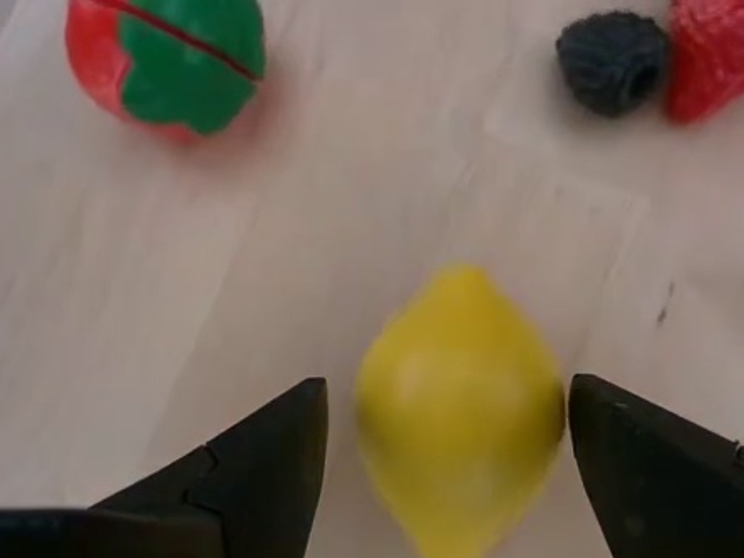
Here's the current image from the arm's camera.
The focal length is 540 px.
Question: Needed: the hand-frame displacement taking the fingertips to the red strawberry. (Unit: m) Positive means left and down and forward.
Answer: -0.069, -0.068, 0.038

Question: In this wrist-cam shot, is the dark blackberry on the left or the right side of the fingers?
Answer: right

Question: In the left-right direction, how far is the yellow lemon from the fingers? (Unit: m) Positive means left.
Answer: -0.004

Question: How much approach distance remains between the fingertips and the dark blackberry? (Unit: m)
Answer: 0.044

